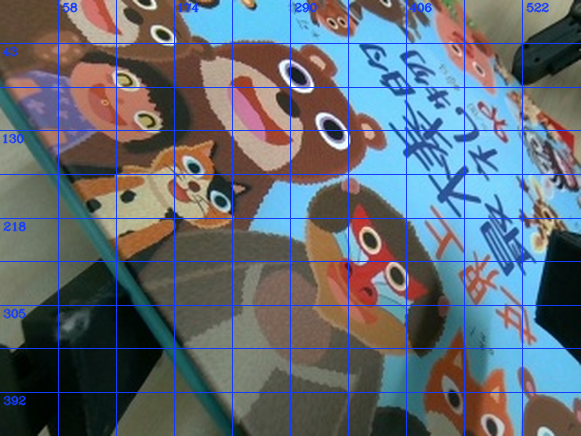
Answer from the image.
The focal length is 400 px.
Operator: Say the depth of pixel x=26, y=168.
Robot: It's about 6 in away.
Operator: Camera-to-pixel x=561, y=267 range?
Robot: The depth is 3 in.
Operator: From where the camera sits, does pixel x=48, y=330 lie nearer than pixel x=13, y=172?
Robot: Yes
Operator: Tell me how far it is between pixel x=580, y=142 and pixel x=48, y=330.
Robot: They're about 14 in apart.
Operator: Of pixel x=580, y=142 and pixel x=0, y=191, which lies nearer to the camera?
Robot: Pixel x=0, y=191, by the look of it.
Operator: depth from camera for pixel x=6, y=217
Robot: About 6 in from the camera.
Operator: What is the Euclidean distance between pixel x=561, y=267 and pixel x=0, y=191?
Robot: Around 7 in, point to point.
